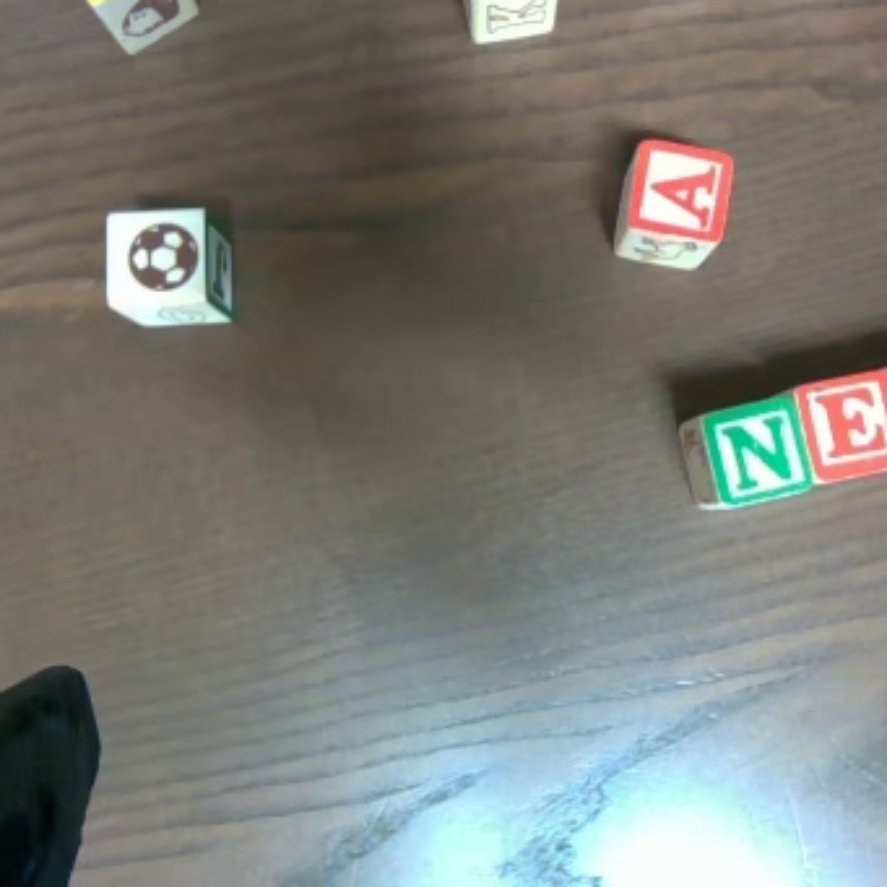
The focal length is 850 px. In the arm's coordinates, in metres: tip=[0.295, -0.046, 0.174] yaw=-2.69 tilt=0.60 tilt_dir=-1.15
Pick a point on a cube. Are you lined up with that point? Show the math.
Cube: pixel (675, 204)
Where the gripper would land if lowered straight down: (478, 604)
Offset right in the picture ≈ 0.060 m
Offset up in the picture ≈ 0.123 m
Picture right, in the arm's axes = (cos(yaw), sin(yaw)) = (cos(-2.69), sin(-2.69)) = (-0.900, -0.436)
Picture up, in the arm's axes = (-sin(yaw), cos(yaw)) = (0.436, -0.900)
Move = offset right × picture right + offset up × picture up = 0.060 × (-0.900, -0.436) + 0.123 × (0.436, -0.900) = (0.000, -0.137) m
Target = tip + move = (0.295, -0.046) + (0.000, -0.137) = (0.295, -0.183) m
Distance to move = √(0.000² + (-0.137)²) = 0.137 m
Lined up (within 0.02 m)? 0.137 ≥ 0.02, so no
